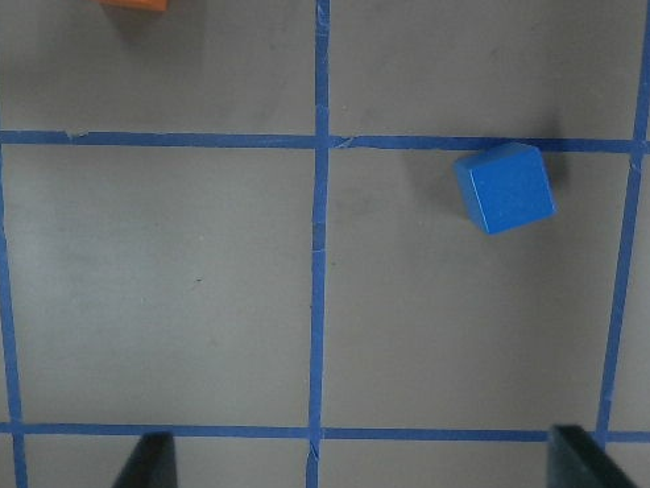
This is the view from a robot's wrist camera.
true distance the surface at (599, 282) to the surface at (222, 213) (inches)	11.8
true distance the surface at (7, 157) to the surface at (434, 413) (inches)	15.4
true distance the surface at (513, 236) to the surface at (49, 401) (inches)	15.6
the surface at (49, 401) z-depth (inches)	19.8
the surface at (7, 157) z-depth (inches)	17.9
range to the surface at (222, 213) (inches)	18.4
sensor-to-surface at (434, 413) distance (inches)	20.1
